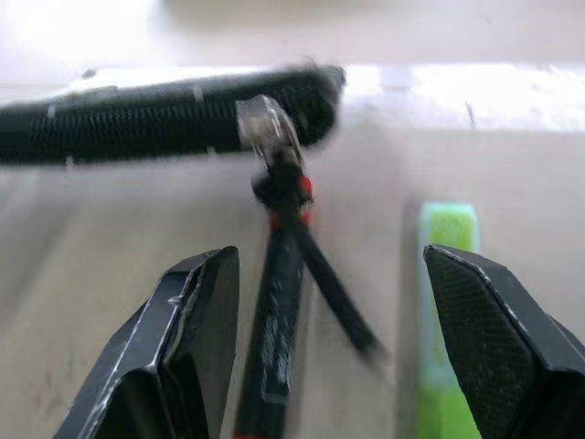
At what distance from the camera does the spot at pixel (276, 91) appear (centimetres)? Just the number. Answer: 12
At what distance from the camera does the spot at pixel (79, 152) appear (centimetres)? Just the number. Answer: 14
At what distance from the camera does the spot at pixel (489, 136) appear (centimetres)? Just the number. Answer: 17
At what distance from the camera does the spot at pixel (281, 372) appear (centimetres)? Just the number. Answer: 12
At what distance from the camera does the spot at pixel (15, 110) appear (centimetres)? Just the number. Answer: 14
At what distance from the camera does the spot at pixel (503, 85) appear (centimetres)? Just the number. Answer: 19
